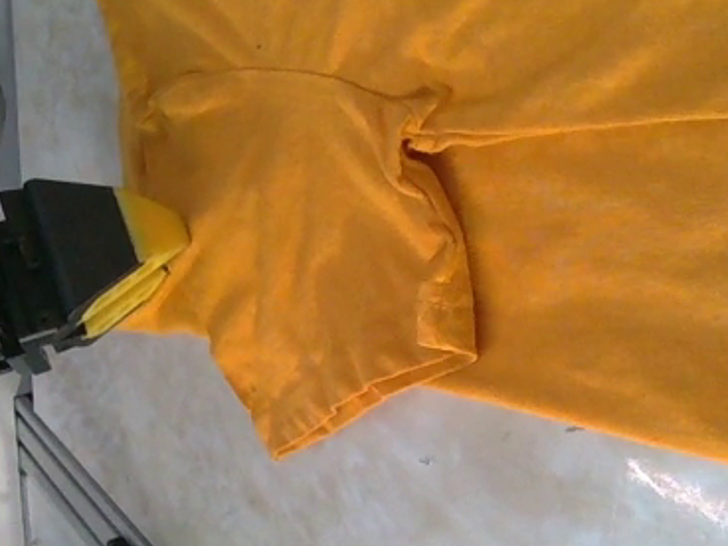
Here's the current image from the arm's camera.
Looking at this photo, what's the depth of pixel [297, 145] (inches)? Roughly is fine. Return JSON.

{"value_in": 12}

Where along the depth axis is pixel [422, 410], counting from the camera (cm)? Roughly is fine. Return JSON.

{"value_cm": 28}

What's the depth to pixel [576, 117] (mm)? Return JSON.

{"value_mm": 214}

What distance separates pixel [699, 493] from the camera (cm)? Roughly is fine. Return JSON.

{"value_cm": 20}

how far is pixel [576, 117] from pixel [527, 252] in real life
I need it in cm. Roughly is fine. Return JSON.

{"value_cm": 4}

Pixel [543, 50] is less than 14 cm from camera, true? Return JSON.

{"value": false}

